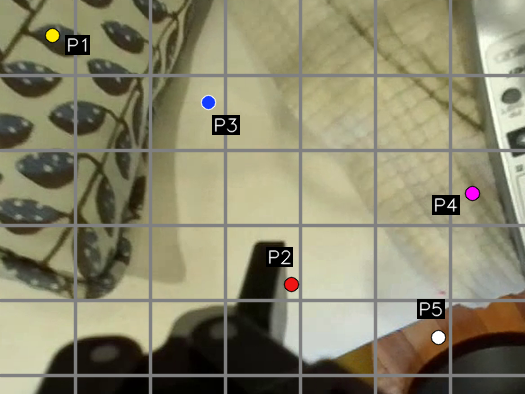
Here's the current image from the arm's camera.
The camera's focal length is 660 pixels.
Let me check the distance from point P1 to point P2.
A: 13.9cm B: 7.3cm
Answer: A
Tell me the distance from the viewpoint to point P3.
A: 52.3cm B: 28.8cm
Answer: B
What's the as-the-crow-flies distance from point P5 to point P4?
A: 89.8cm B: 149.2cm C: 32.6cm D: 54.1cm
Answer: A
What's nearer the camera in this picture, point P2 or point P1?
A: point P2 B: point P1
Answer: B
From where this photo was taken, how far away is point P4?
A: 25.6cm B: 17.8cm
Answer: A
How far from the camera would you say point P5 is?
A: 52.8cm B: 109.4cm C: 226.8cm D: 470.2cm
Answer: B
